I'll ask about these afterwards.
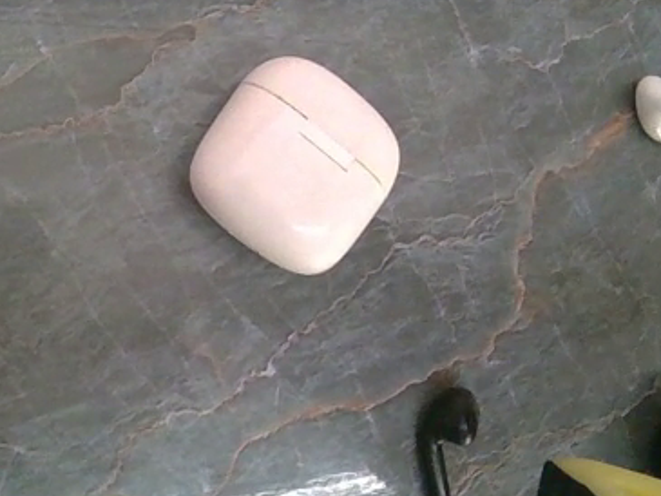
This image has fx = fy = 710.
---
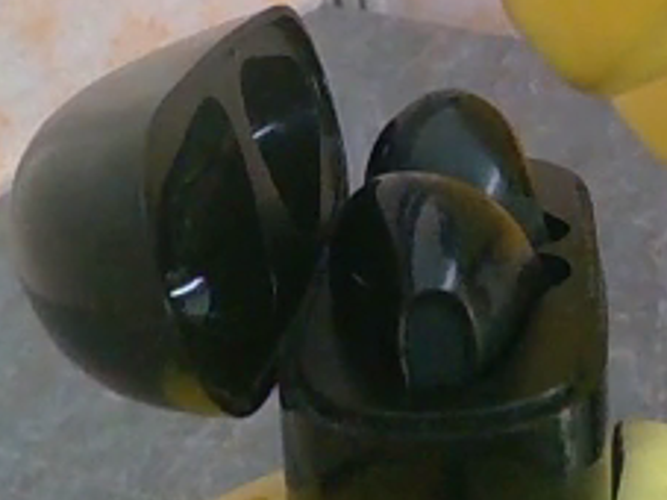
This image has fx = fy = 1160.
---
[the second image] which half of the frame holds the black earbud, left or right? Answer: Right.
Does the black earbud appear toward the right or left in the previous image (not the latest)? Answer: Right.
